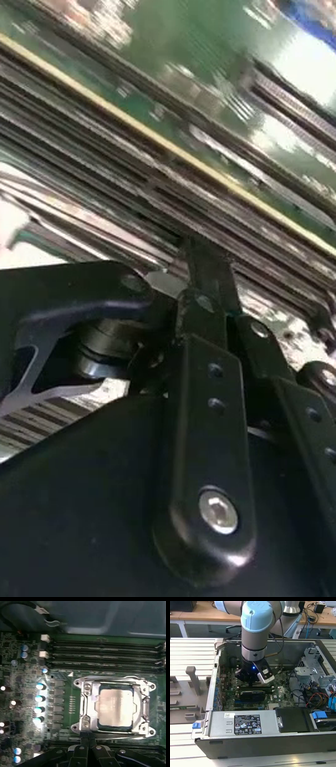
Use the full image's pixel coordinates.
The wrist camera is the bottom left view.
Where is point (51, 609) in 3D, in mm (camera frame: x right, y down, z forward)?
(-32, -76, 139)

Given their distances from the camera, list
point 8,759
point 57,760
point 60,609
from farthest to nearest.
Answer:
1. point 8,759
2. point 60,609
3. point 57,760

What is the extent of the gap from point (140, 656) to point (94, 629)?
0.223 ft

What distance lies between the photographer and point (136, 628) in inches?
6.42

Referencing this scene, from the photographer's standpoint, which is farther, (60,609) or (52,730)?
(52,730)

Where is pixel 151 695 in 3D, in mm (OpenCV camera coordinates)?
(87, 14, 175)

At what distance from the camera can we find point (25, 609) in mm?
135

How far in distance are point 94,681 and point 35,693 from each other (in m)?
0.077

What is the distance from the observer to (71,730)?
0.168 meters

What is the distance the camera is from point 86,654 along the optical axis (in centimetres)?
17.7

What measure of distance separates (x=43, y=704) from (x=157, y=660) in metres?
0.154

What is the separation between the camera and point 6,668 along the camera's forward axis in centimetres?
17.4

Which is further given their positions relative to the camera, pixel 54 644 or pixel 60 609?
pixel 54 644

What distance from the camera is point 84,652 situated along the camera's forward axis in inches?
6.93

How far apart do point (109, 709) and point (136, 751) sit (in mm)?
60

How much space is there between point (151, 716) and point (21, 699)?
165mm

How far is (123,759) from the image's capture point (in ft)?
0.341

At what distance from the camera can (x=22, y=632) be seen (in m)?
0.168

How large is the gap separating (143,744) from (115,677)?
89mm

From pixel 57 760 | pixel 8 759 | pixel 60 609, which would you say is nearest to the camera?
pixel 57 760

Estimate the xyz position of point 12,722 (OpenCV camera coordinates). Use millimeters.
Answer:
(-86, 47, 163)

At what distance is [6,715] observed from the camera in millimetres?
168
